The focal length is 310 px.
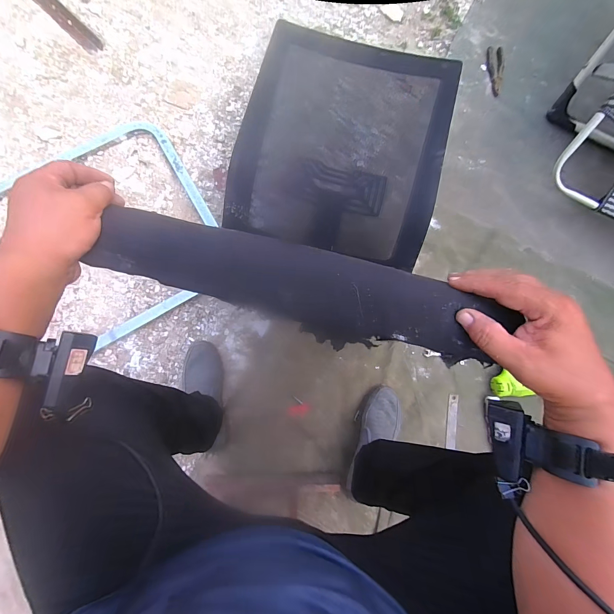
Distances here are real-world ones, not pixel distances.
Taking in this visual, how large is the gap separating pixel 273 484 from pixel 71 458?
0.47 m

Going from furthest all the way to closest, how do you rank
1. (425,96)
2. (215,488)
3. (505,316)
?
(425,96), (215,488), (505,316)

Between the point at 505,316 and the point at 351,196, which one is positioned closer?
the point at 505,316

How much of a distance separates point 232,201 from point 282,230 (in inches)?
6.40

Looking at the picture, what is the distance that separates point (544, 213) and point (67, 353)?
1.04 meters

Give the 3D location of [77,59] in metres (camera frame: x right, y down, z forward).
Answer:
(-0.675, -0.727, 0.901)

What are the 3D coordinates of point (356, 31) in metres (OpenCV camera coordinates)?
(0.156, -0.862, 0.960)

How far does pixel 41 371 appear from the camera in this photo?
26.8cm

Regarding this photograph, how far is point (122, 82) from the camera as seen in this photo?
0.90m

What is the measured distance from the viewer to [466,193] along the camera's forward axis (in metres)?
0.85

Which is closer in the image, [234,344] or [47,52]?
[234,344]

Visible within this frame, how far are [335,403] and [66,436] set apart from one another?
21.70 inches

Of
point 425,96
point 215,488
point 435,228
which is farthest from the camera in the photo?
point 425,96

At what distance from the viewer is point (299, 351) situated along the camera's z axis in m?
0.77

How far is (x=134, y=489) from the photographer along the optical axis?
1.128 ft

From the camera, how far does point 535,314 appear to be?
25.6 centimetres

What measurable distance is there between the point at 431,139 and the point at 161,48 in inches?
33.88

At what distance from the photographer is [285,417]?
74.2 cm

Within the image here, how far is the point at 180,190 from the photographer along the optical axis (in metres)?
0.86

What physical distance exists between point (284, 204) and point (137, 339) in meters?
0.52

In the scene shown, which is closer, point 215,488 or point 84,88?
point 215,488

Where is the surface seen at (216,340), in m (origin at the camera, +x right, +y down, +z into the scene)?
(-0.234, 0.087, 0.795)

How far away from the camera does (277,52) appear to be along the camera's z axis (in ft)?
2.31
